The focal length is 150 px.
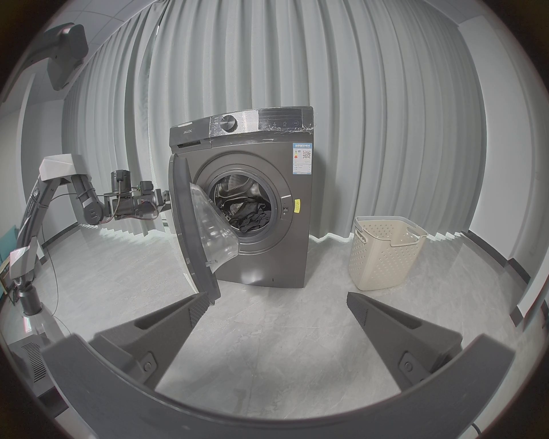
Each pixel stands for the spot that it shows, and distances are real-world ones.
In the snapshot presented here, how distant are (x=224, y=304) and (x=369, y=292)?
78.5 cm

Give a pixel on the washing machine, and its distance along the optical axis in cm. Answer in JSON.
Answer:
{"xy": [269, 262], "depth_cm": 70.5}

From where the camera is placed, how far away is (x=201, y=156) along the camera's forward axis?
21.09 inches

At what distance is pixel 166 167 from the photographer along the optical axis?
3.611 feet

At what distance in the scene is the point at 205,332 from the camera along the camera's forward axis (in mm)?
533

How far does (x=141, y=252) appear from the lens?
106.0 cm

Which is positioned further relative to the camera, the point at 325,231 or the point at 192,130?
the point at 325,231

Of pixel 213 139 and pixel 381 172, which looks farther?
pixel 381 172

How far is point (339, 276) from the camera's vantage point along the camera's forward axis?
2.746ft

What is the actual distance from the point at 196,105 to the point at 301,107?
0.96 meters

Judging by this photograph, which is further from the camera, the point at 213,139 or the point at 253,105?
the point at 253,105

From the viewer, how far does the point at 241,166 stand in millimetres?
545

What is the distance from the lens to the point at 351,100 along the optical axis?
779 mm

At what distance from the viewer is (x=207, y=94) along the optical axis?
829 mm

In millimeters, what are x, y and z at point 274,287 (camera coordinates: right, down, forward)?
(-4, 374, 779)

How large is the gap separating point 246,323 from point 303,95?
1.36m

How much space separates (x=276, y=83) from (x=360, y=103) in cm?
58.9

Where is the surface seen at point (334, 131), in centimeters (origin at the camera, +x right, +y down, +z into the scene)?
(41.7, -61.5, 90.6)
